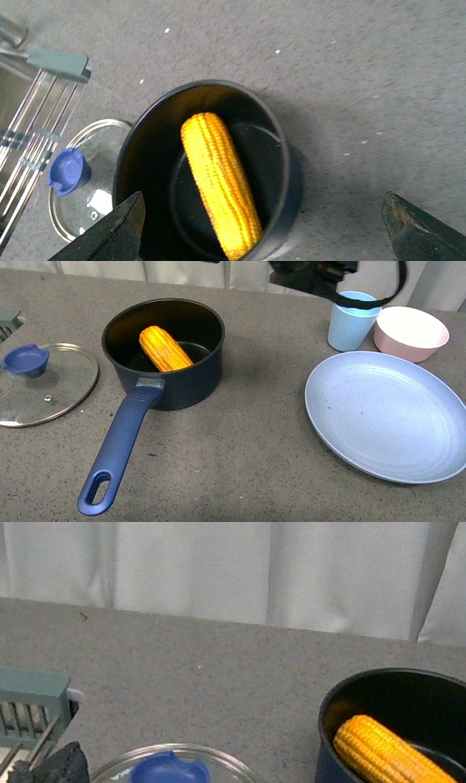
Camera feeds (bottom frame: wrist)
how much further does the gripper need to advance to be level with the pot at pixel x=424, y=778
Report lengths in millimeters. Estimated 243 millimeters.
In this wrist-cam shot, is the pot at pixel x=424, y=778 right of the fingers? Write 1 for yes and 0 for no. 1
